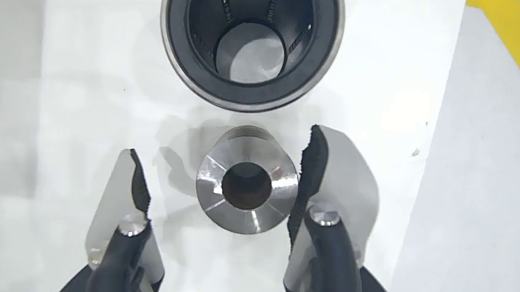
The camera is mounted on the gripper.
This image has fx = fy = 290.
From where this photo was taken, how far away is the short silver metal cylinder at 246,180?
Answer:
Approximately 110 millimetres
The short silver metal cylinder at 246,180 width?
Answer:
Approximately 36 millimetres
